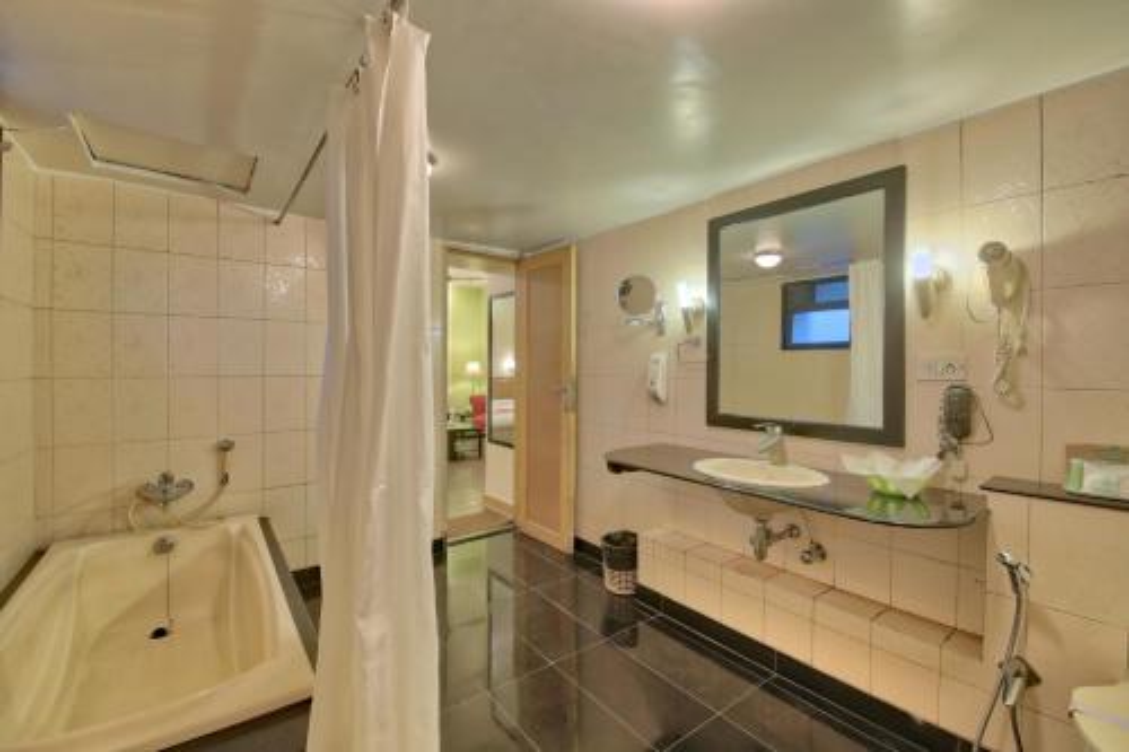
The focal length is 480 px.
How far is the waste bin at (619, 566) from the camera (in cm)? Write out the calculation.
Edge pixels: (619, 529), (619, 595)
Physical span ≈ 37.4 cm
Apparent span = 595 - 529 = 66 px
Distance = focal length * physical span / apparent span = 480 * 37.4 / 66 = 272.0 cm
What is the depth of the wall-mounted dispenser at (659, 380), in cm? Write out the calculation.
Edge pixels: (659, 351), (658, 404)
Physical span ≈ 29.6 cm
Apparent span = sqrt((659 - 658)^2 + (404 - 351)^2) = 53 px
Distance = focal length * physical span / apparent span = 480 * 29.6 / 53 = 268.1 cm
